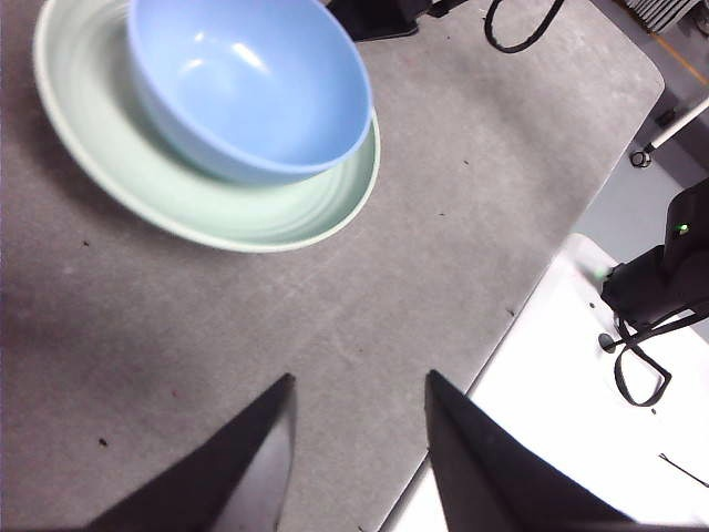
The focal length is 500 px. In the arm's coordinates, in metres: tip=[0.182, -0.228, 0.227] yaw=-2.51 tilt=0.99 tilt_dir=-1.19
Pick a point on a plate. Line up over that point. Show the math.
Plate: at (223, 212)
Going straight down, the gripper lands at: (236, 508)
Offset right in the image ≈ -0.038 m
Offset up in the image ≈ 0.180 m
Image right, in the arm's axes = (cos(yaw), sin(yaw)) = (cos(-2.51), sin(-2.51)) = (-0.807, -0.590)
Image up, in the arm's axes = (-sin(yaw), cos(yaw)) = (0.590, -0.807)
Move = offset right · image right + offset up · image up = -0.038 · (-0.807, -0.590) + 0.180 · (0.590, -0.807) = (0.137, -0.123) m
Target = tip + move = (0.182, -0.228) + (0.137, -0.123) = (0.319, -0.351) m
Distance to move = √(0.137² + (-0.123)²) = 0.184 m
Lined up already (within 0.02 m)? 0.184 ≥ 0.02, so no
